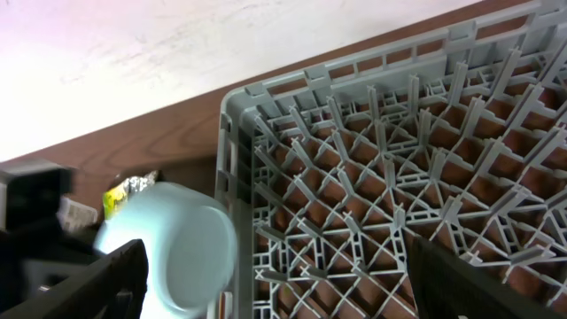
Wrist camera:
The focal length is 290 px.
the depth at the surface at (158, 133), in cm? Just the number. 61.8
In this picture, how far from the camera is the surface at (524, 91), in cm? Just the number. 36.4
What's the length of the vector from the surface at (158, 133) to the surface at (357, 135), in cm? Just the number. 42.4
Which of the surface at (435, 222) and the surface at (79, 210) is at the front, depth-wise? surface at (435, 222)
